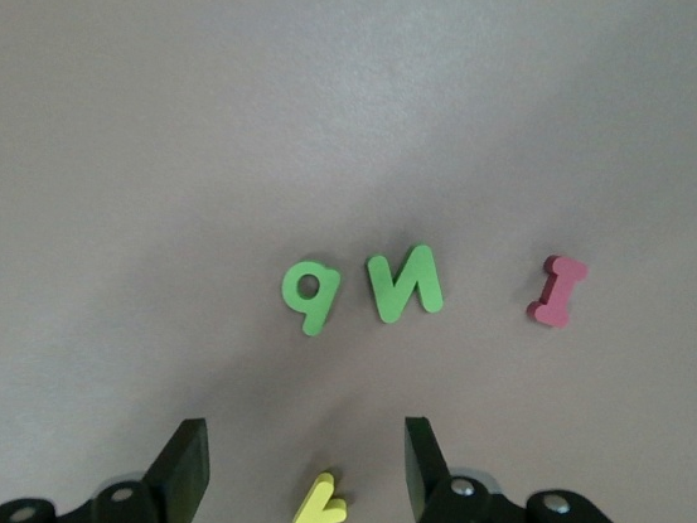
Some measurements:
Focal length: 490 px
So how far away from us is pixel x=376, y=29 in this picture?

21.3 centimetres

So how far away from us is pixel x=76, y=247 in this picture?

22.1 centimetres

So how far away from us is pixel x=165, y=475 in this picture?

11.9 centimetres

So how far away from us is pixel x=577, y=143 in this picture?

22.5 centimetres

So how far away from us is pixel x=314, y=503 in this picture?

23.6 centimetres

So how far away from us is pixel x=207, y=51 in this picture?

21.1 centimetres

